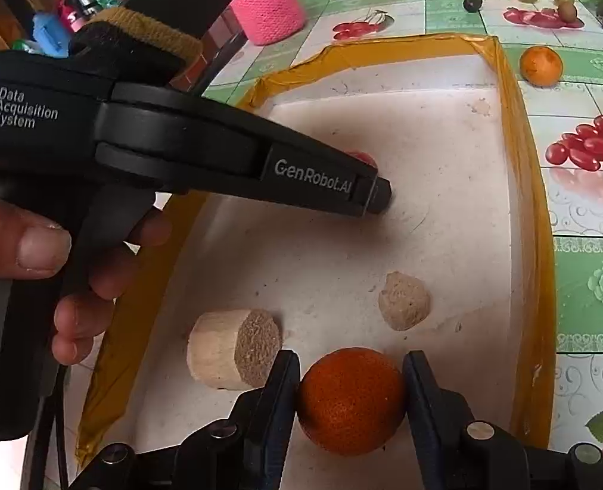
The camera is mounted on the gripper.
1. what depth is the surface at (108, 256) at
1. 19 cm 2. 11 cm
2
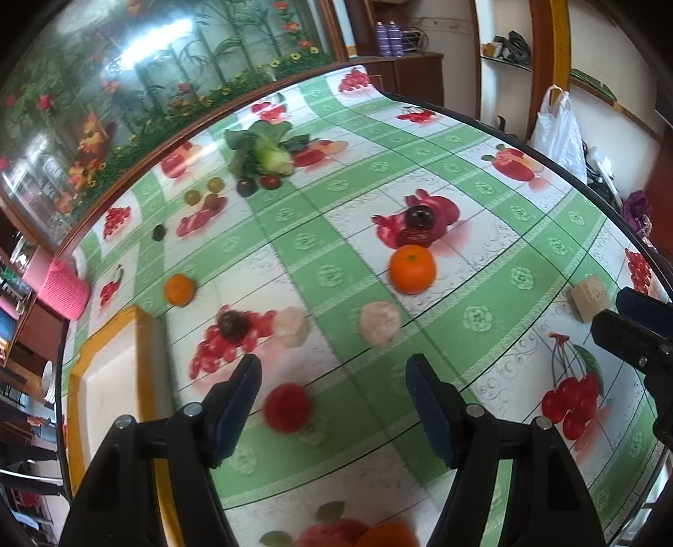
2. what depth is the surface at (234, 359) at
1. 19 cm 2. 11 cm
1
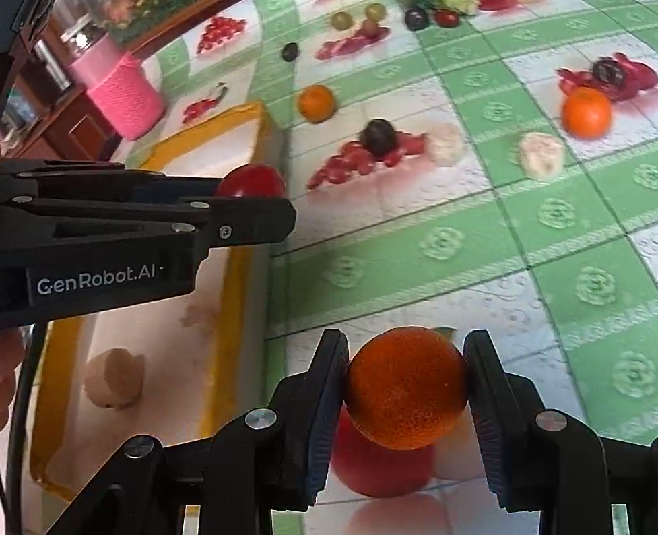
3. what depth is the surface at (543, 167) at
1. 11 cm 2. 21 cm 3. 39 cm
2
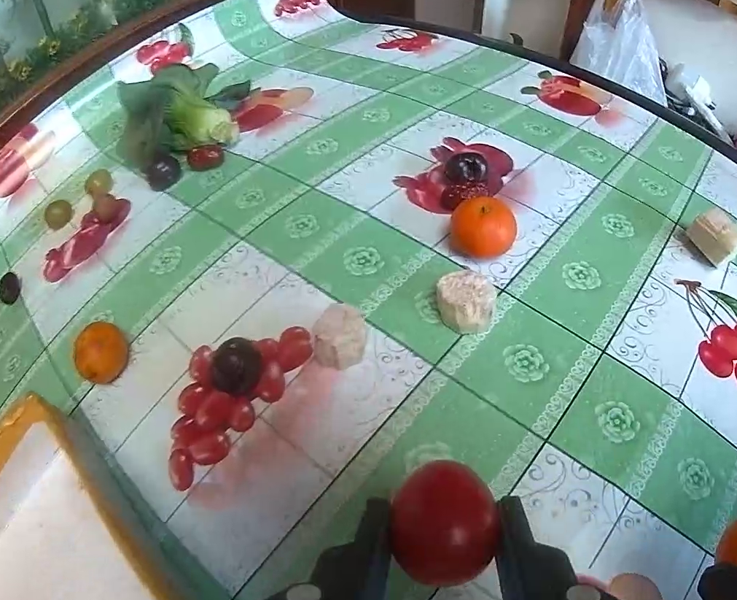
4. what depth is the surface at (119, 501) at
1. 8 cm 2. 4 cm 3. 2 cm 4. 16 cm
4
